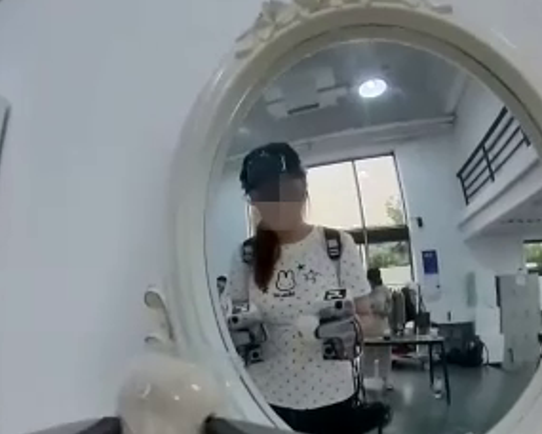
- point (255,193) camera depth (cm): 39
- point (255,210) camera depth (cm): 38
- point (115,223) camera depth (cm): 45
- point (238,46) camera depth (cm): 41
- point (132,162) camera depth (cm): 47
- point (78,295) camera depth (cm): 43
